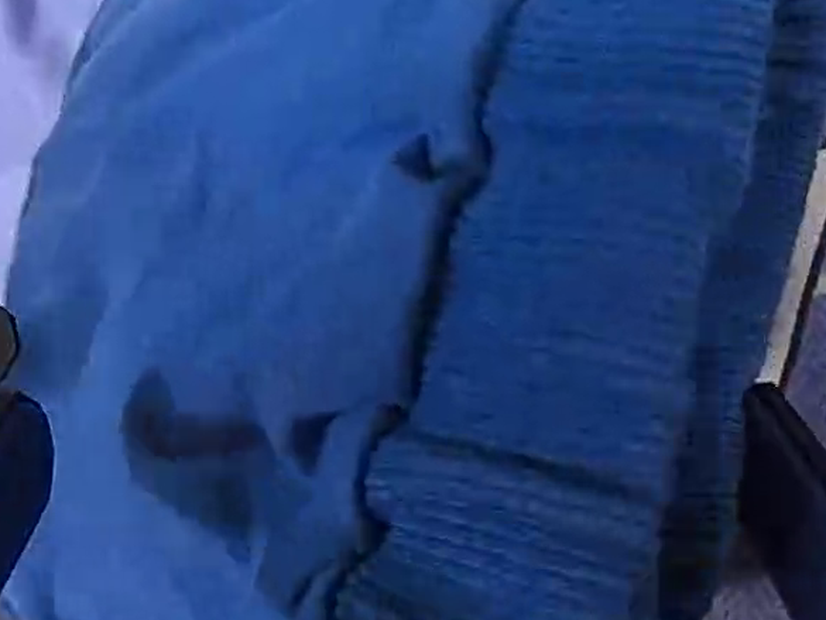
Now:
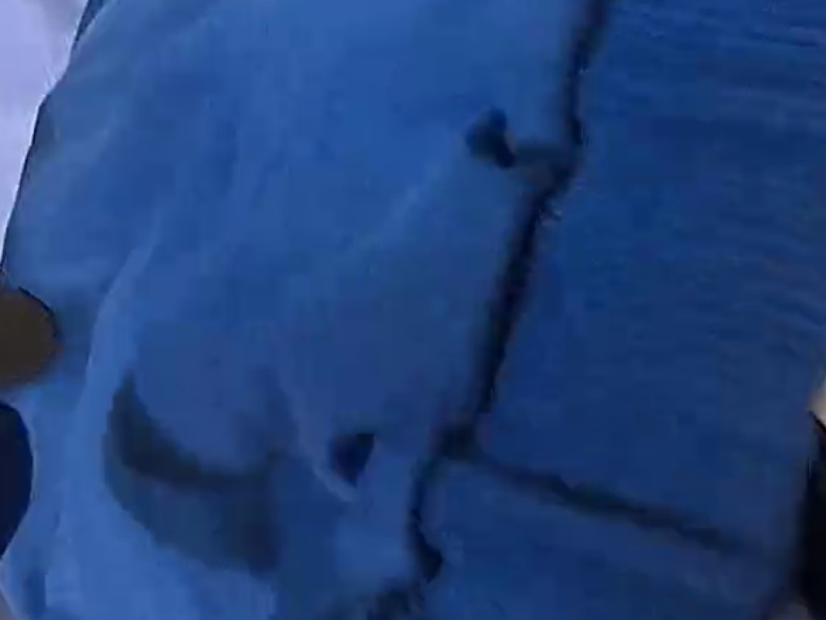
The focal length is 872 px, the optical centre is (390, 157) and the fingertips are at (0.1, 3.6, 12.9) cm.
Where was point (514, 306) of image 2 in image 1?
[437, 300]
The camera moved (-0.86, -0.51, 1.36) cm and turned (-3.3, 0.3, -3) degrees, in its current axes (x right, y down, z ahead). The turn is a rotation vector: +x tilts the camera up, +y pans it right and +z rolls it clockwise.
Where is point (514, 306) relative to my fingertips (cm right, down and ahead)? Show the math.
In image 1: (437, 300)
Lens distortion: small
Corrected for the turn = (437, 300) rotated by (3.3, -0.3, 3) degrees = (426, 251)
Shift in x = 426 − 514 = -88 px
Pixels from centre = 426 − 390 = 36 px
Depth = (focal length × move right − pixels from centre × move ahead) ÷ shift = (872 × (-0.86) − 36 × 1.36) ÷ (-88) = (-749.92 − 48.96) ÷ (-88) = -798.88 ÷ (-88) = 9.1 cm
Right of the camera = (x − centre x) × depth ÷ focal length = (514 − 390) × 9.1 ÷ 872 = 1.3 cm
Down from the camera = (y − centre y) × depth ÷ focal length = (306 − 157) × 9.1 ÷ 872 = 1.6 cm
Offset = (right, down, depth) − fingertips = (1.3, 1.6, 9.1) − (0.1, 3.6, 12.9) = (1.2, -2.0, -3.8) cm
Is that point where the fingertips would close? no
